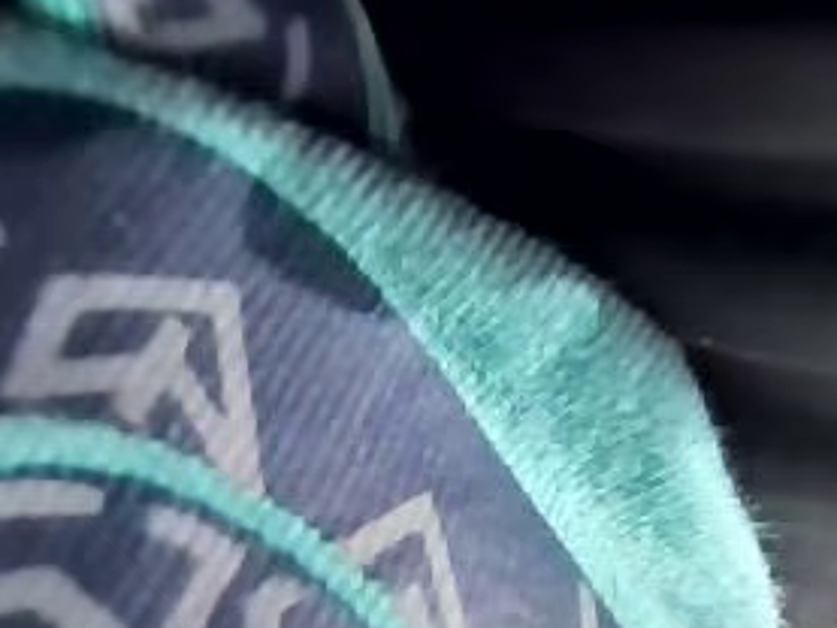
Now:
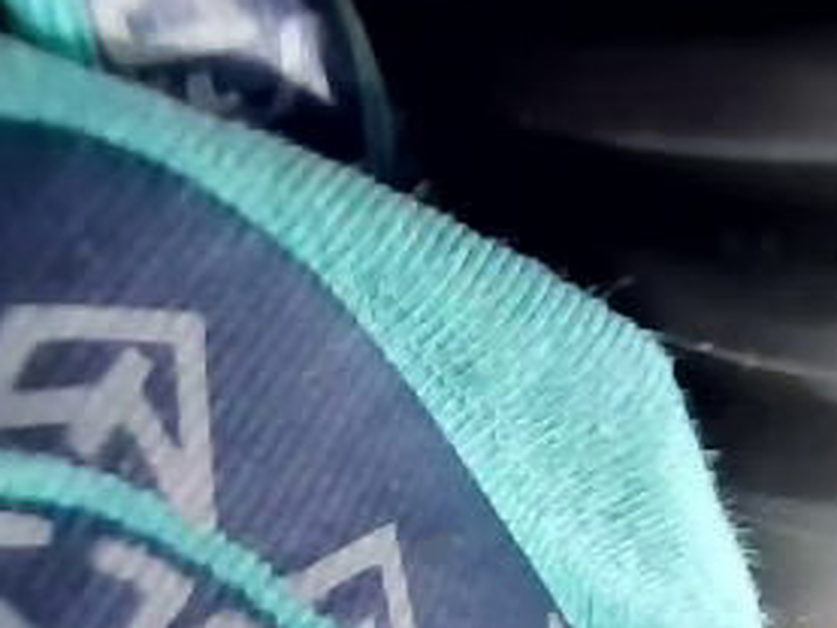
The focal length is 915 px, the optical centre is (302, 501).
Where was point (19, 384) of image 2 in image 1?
moved
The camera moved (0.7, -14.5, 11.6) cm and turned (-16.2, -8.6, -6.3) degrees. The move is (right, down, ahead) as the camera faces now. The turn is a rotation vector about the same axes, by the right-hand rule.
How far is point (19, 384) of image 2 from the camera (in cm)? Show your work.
In image 1: it moved, so can't triangulate
Estimated depth ≈ 4.8 cm
